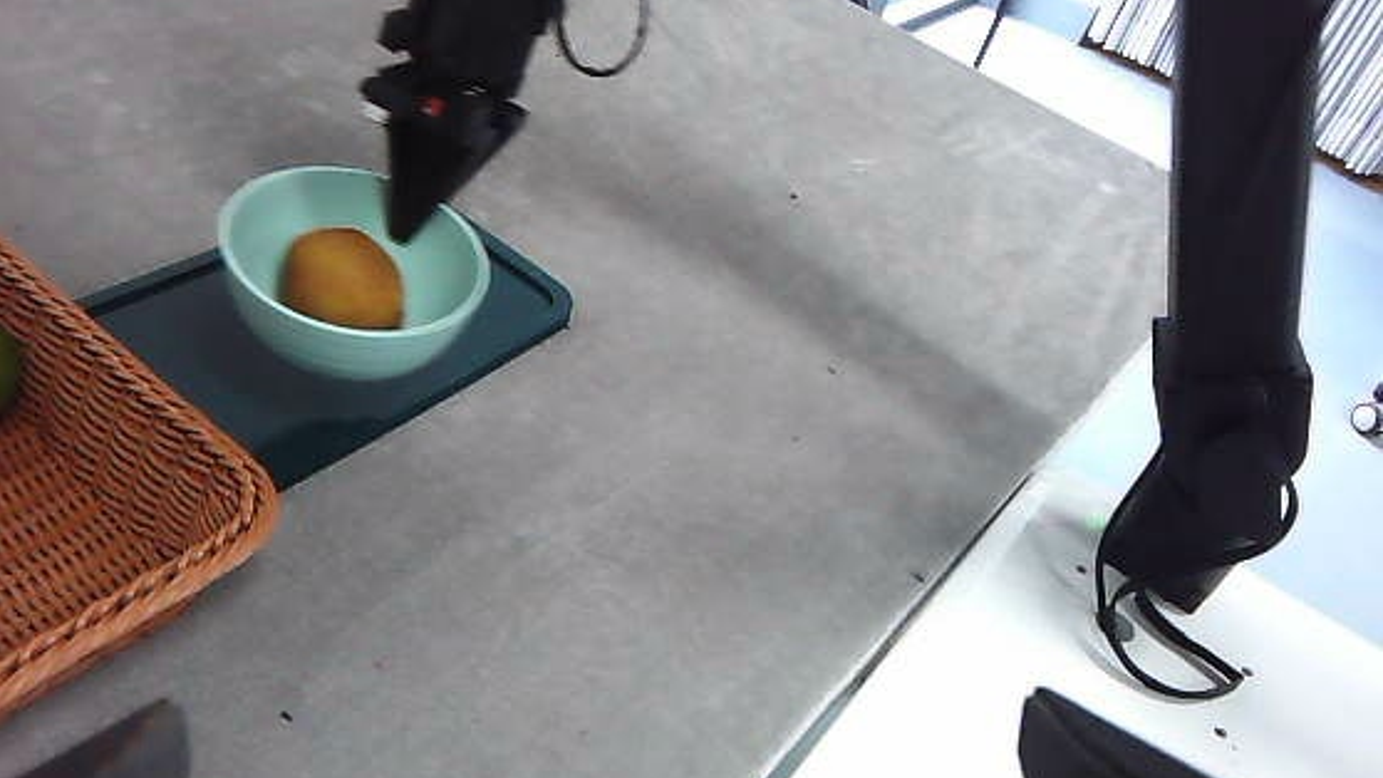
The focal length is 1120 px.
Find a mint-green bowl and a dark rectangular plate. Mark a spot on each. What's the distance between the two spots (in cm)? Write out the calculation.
Mint-green bowl: at (444, 266), depth ≈ 59.5 cm
Dark rectangular plate: at (296, 417), depth ≈ 56.9 cm
Difference across the image ≈ 10.8 cm
Depth difference = 59.5 - 56.9 = 2.6 cm
Distance = sqrt(difference across the image^2 + depth difference^2) = sqrt(10.8^2 + 2.6^2) = 11.1 cm
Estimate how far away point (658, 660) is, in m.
0.512
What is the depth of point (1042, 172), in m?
0.957
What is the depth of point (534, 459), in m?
0.587
